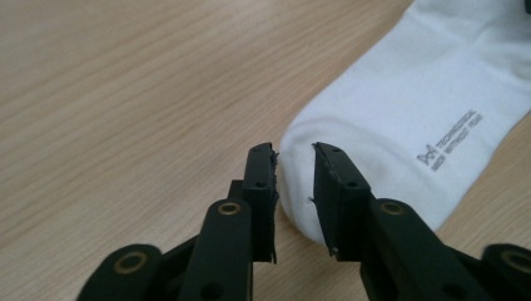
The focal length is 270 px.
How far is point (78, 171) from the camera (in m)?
0.134
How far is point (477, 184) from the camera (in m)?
0.134
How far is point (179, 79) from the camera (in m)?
0.155
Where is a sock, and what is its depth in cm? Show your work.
Pixel: (418, 110)
Edge pixels: (357, 62), (474, 179)
Apparent span = √((474 − 357)² + (179 − 62)²) = 165 px
Physical span ≈ 8.6 cm
Depth = focal length × physical span ÷ apparent span = 270 × 8.6 ÷ 165 = 14.1 cm
